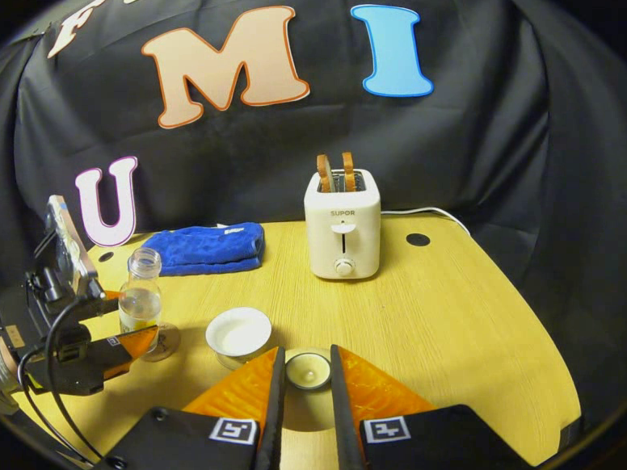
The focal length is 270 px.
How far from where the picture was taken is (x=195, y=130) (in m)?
0.572

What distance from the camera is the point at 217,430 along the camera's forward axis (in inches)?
2.21

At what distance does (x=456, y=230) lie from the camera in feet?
1.897

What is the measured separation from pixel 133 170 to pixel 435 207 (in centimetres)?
88.2

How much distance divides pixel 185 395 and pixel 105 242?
694 millimetres

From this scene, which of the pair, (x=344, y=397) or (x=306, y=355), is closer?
(x=344, y=397)

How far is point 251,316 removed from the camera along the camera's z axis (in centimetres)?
32.2

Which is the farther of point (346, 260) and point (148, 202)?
point (148, 202)

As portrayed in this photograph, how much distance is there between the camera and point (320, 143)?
58.8 centimetres

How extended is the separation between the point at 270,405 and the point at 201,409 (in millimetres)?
28

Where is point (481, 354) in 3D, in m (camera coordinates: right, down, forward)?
(0.231, 0.181, 0.263)

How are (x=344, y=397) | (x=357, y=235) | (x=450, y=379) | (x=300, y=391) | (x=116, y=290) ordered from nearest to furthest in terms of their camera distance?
(x=344, y=397)
(x=300, y=391)
(x=450, y=379)
(x=357, y=235)
(x=116, y=290)

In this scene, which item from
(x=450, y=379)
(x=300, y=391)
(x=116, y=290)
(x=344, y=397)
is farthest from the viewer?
(x=116, y=290)

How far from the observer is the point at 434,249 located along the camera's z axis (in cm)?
51.5

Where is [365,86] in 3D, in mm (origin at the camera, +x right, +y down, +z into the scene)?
(120, -383, 493)

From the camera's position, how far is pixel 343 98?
20.43 inches

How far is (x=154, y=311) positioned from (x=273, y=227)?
1.535ft

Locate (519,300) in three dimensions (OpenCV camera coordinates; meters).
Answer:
(0.362, 0.125, 0.334)

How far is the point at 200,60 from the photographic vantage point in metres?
0.443

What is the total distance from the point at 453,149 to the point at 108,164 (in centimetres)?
100.6

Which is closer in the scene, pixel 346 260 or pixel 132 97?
pixel 346 260

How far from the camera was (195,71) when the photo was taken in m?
0.460

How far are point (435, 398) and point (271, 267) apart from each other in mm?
405
